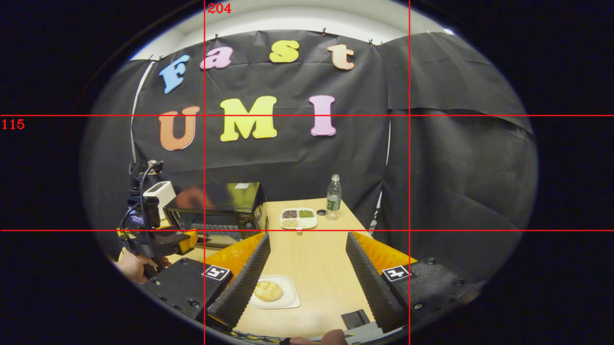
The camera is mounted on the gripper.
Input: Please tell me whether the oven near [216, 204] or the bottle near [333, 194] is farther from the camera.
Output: the bottle
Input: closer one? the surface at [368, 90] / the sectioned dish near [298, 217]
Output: the sectioned dish near [298, 217]
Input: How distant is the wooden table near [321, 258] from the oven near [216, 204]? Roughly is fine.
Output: approximately 0.40m
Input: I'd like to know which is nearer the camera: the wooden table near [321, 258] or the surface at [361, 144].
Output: the wooden table near [321, 258]
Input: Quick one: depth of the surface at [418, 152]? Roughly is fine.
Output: approximately 0.68m
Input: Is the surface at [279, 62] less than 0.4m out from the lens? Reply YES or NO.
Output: NO
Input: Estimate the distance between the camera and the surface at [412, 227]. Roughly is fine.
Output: approximately 0.70m
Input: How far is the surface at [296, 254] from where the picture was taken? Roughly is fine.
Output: approximately 0.46m
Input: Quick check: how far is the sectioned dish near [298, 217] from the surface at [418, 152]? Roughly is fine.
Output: approximately 0.74m
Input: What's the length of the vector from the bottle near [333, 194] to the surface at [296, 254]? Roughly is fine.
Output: approximately 0.30m
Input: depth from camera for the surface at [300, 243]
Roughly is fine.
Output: approximately 0.51m
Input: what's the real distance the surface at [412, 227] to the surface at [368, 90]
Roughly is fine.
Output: approximately 1.03m
